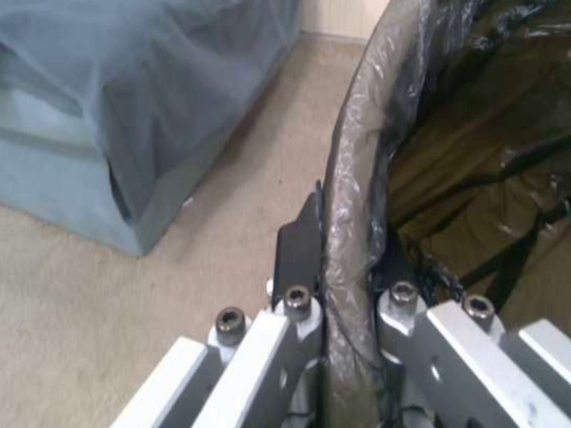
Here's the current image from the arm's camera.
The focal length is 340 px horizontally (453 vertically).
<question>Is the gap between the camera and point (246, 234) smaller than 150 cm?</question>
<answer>yes</answer>
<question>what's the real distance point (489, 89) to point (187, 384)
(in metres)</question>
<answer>That's roughly 0.17 m.</answer>
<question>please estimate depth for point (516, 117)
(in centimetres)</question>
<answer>About 18 cm from the camera.</answer>
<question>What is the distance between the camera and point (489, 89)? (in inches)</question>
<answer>Roughly 7 in.</answer>
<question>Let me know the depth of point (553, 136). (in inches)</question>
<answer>Roughly 7 in.</answer>
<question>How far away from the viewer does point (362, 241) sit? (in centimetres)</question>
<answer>It's roughly 10 cm from the lens.</answer>
